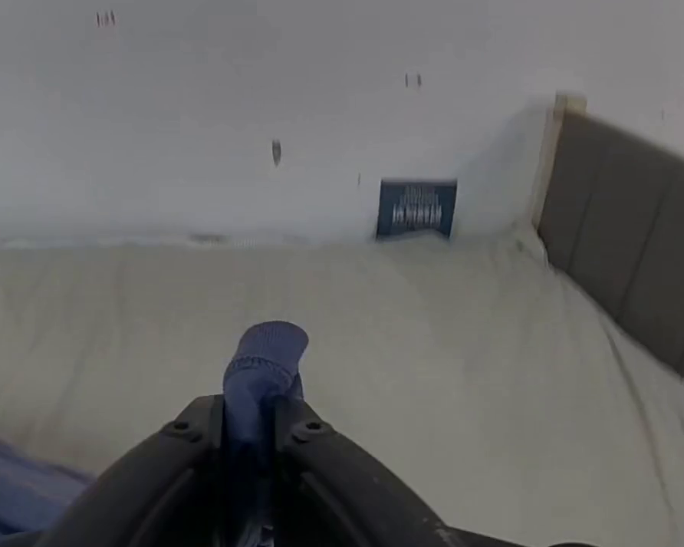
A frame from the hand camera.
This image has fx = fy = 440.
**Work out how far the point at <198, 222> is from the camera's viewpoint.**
89.6 cm

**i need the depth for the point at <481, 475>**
43.0 cm

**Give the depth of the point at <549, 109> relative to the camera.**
88.6 cm

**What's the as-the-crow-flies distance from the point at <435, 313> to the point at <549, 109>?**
57.0 cm

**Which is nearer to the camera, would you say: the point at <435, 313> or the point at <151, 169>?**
the point at <435, 313>

